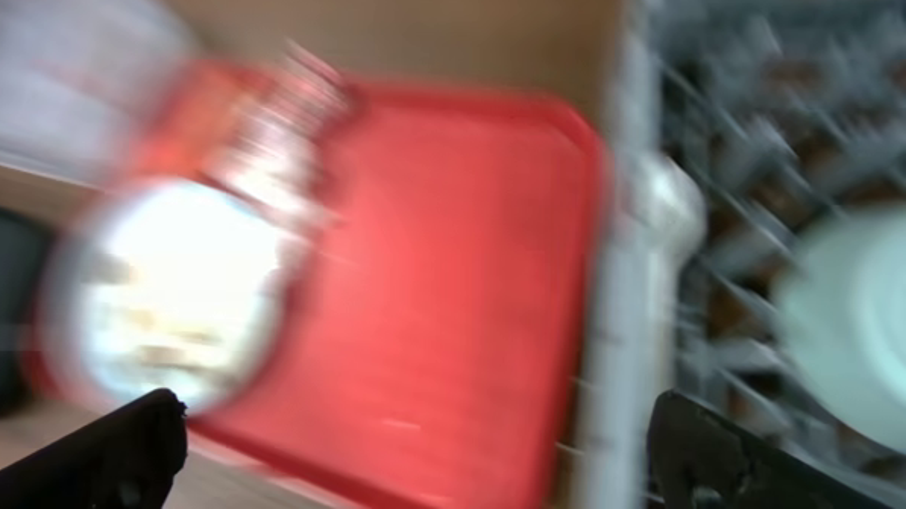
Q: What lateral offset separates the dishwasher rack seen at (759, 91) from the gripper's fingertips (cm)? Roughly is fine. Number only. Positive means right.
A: +22
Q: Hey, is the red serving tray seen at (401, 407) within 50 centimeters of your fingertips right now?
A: Yes.
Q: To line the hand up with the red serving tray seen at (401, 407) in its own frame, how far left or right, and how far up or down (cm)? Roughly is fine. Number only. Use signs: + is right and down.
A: (-1, +17)
